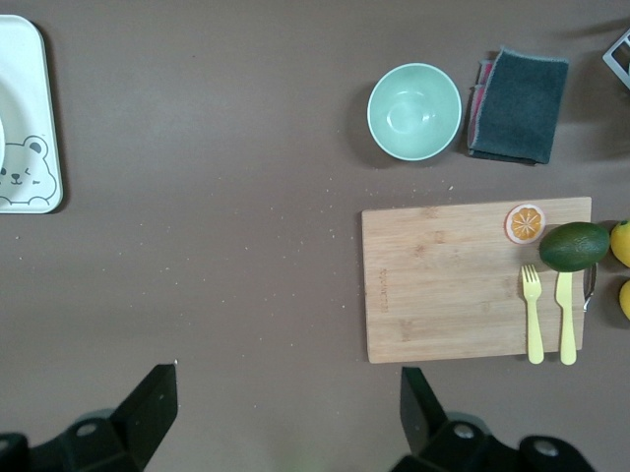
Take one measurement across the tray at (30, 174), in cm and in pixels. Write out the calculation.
True span: about 26.1 cm
Edges: (31, 23), (31, 212)
Apparent span = 212 - 23 = 189 px
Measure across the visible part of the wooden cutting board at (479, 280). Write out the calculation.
True span: about 23.6 cm
Edges: (475, 204), (484, 355)
Apparent span = sqrt((484 - 475)^2 + (355 - 204)^2) = 151 px
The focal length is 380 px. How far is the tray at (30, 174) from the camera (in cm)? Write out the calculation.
Depth = focal length * true span / apparent span = 380 * 26.1 / 189 = 52.5 cm
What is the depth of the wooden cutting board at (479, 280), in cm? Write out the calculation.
Depth = focal length * true span / apparent span = 380 * 23.6 / 151 = 59.4 cm
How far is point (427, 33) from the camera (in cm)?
51.8
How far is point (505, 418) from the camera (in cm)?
62.0
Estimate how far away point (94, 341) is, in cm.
60.6
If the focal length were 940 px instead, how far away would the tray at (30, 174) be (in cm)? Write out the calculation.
Depth = focal length * true span / apparent span = 940 * 26.1 / 189 = 129.8 cm
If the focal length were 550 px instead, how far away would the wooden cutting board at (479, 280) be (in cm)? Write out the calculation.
Depth = focal length * true span / apparent span = 550 * 23.6 / 151 = 86.0 cm
